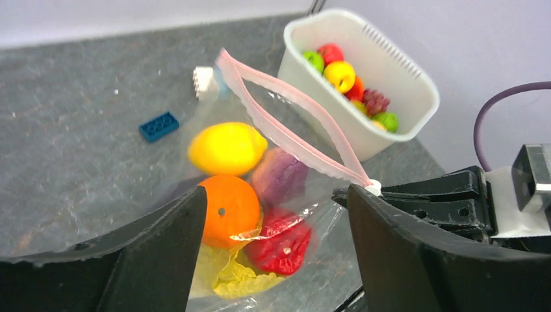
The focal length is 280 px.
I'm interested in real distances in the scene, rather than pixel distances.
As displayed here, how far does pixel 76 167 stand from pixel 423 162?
30.07 inches

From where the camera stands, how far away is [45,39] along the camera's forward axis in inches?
21.50

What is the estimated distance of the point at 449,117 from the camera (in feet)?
2.379

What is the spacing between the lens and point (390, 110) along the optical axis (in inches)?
28.48

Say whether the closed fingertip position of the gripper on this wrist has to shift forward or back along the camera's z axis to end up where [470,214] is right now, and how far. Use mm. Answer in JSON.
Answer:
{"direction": "forward", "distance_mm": 74}

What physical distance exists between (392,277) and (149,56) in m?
0.661

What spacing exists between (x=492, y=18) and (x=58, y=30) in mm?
897

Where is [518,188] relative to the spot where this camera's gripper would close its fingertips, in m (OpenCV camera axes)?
(0.186, 0.006, 0.065)

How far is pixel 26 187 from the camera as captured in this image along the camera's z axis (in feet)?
1.368

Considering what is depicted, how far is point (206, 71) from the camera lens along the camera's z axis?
23.54 inches

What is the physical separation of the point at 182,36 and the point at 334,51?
376mm

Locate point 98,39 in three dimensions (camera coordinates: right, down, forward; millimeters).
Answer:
(-383, -247, 587)

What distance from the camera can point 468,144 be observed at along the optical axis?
2.335 feet

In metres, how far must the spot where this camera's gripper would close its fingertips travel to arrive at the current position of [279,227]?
0.146

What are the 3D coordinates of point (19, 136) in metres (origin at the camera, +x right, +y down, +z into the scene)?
(-0.419, -0.033, 0.447)

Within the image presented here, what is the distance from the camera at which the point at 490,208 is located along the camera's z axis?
0.232 metres

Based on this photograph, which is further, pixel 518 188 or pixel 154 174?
pixel 154 174

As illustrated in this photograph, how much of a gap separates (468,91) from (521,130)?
0.140 m

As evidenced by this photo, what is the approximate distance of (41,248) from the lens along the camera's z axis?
1.270ft

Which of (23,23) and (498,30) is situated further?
(498,30)

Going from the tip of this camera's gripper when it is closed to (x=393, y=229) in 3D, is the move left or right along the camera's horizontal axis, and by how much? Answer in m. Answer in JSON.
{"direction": "right", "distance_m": 0.038}

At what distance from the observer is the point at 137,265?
0.253 ft

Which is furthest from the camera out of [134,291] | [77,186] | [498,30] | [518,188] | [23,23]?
[498,30]

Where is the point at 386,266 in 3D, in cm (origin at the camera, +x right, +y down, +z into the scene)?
(3.7, 3.8, 9.6)

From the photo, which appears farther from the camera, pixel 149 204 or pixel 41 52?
pixel 41 52

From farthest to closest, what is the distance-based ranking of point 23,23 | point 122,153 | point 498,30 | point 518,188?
point 498,30
point 23,23
point 122,153
point 518,188
